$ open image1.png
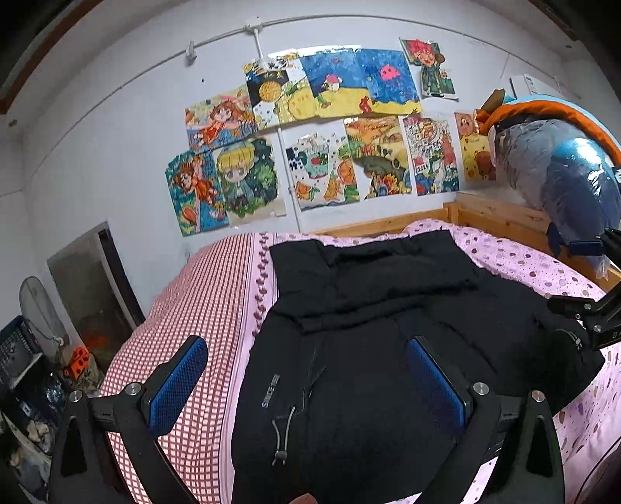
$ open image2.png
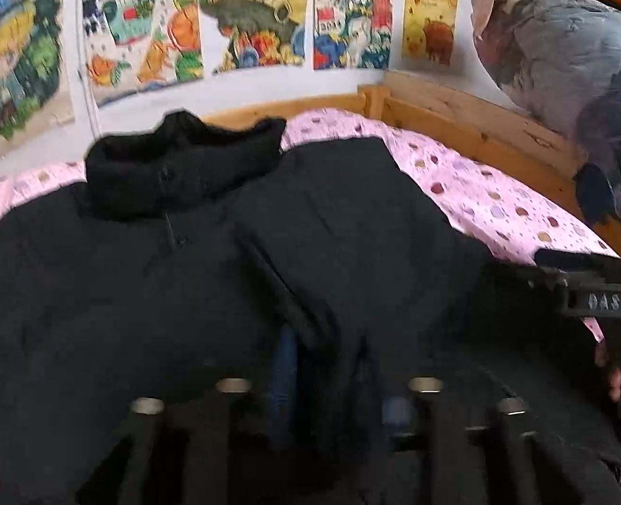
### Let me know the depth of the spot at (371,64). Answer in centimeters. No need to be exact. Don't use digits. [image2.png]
Seventy-one centimetres

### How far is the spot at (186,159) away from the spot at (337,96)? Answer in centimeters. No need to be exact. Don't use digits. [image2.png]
Fifty-four centimetres

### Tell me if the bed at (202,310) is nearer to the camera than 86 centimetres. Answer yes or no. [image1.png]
Yes

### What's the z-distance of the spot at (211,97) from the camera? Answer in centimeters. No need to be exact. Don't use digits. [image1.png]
Seventy-eight centimetres

